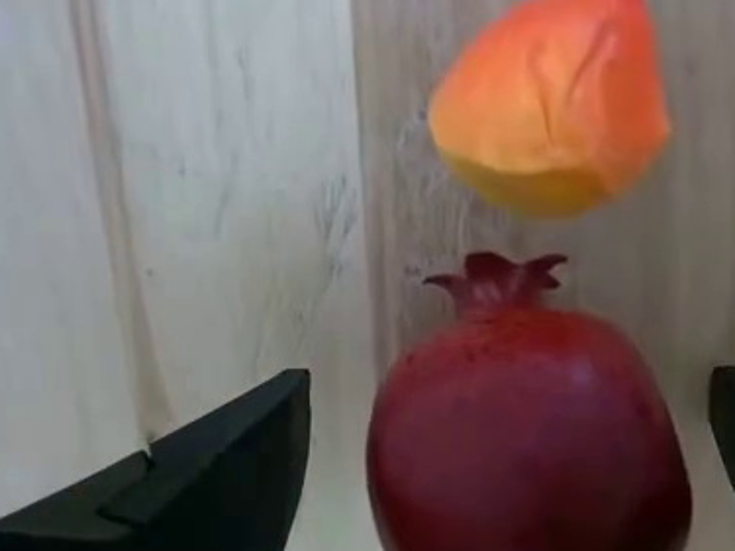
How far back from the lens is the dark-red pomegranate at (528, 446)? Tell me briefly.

Somewhere near 7.1 cm.

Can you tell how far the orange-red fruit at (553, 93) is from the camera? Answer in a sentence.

It's 7.3 cm away.

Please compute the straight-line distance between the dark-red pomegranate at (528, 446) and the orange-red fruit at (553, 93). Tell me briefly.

Around 4.1 cm.

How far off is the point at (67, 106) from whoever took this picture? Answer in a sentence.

It's roughly 11.4 cm from the lens.

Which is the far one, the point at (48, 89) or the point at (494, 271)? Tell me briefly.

Looks like the point at (48, 89).

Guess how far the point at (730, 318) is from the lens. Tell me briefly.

Maybe 9.8 cm.

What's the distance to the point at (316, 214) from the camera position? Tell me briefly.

Close to 10.9 cm.

